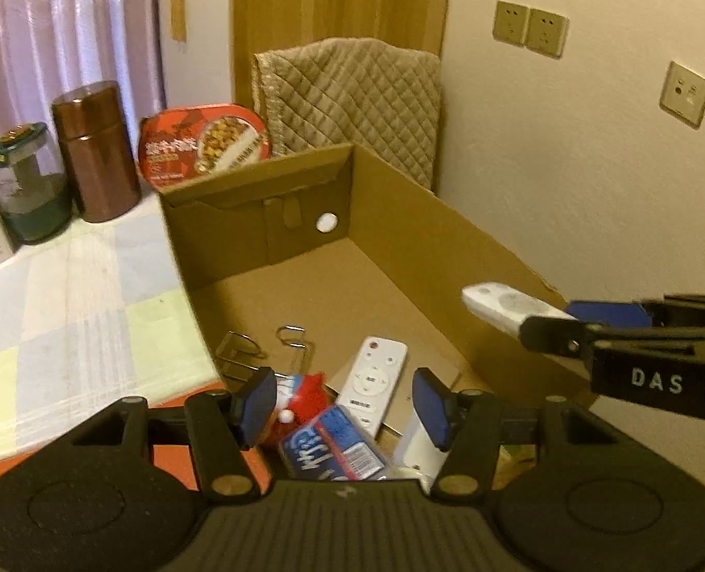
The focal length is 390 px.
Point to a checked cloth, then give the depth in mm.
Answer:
[71, 304], 362 mm

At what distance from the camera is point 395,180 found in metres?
0.355

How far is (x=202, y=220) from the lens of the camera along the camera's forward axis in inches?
13.71

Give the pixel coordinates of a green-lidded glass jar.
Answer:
(27, 186)

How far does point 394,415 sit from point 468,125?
2.449 feet

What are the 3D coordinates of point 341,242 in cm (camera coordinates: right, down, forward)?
(-1.3, -5.2, 46.8)

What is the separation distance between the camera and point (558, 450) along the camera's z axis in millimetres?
66

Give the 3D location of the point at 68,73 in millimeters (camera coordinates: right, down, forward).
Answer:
(-942, -707, 875)

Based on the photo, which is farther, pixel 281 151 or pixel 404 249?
pixel 281 151

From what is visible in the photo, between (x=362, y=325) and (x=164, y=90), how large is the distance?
125.0 cm

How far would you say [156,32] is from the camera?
972 millimetres

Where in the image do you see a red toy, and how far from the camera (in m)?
(304, 401), 0.259 m

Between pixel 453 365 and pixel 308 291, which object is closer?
pixel 453 365

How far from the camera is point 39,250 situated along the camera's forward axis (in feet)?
1.391

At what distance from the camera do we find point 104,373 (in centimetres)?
30.9

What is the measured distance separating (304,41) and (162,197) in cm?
46.6

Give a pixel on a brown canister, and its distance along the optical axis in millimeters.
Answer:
(97, 152), 421 millimeters

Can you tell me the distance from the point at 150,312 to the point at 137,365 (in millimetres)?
69

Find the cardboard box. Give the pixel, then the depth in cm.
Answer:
(407, 222), 36.5 cm

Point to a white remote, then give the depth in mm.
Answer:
[373, 381], 307 mm

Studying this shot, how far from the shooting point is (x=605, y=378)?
117mm

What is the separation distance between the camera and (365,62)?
637 mm

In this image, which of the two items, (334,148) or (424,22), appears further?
(424,22)
